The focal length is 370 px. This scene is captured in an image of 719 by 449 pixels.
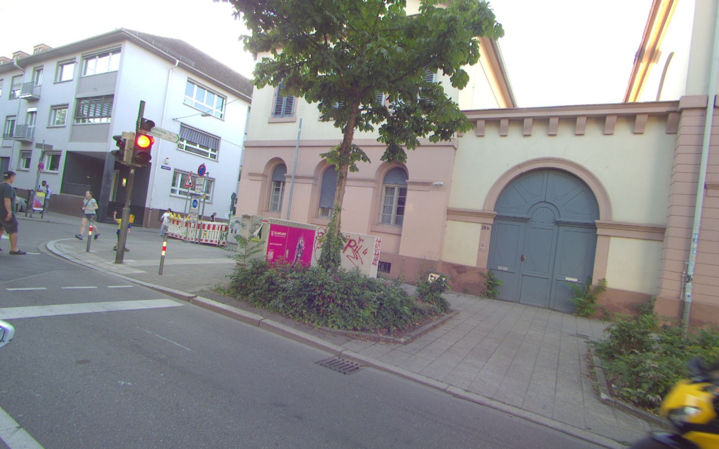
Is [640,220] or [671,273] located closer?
[671,273]

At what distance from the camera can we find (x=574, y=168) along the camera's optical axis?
405 inches

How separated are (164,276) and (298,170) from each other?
732 centimetres

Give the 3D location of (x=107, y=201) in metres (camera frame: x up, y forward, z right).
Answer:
(1.87, 21.66, -14.86)

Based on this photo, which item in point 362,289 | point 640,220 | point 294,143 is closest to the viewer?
point 362,289

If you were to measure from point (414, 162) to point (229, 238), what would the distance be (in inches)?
330

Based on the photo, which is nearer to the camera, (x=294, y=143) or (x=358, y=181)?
(x=358, y=181)

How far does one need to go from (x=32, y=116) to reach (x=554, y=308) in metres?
36.0

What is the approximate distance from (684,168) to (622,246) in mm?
2181

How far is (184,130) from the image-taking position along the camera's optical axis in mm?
25471

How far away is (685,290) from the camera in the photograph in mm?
8595

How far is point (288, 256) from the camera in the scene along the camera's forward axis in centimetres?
850

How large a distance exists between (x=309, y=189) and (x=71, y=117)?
67.4 ft

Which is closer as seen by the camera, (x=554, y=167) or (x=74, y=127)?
(x=554, y=167)

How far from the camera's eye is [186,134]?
25.7 meters

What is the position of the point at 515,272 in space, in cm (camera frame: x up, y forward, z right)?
(-109, 1101, 461)

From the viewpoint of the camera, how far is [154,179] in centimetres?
2380

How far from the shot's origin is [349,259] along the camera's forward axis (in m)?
9.90

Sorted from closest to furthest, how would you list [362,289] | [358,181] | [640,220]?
[362,289]
[640,220]
[358,181]

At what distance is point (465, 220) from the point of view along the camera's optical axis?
38.0ft

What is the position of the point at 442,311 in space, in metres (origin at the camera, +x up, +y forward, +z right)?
(-1.65, 8.23, 1.80)

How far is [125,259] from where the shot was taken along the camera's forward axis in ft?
32.6

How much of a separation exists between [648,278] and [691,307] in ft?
3.62
